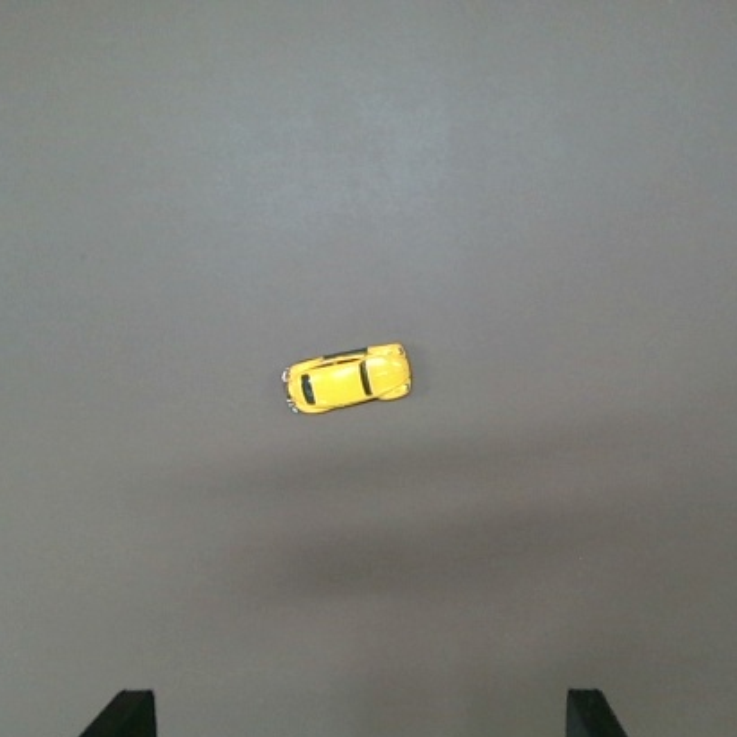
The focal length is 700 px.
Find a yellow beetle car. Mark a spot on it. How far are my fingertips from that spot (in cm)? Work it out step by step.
Where the fingertips would meet: at (363, 701), depth ≈ 16.4 cm
Yellow beetle car: at (323, 384), depth ≈ 58.5 cm
Ahead = object depth - fingertip depth = 58.5 - 16.4 = 42.1 cm
Right of the fingertips ≈ -6.0 cm
Down from the fingertips ≈ -10.7 cm
Distance = √(ahead² + right² + down²) = √(42.1² + (-6.0)² + (-10.7)²) = 43.9 cm
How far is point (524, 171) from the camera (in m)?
0.577
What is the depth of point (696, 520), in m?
0.653
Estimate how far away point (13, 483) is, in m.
0.632
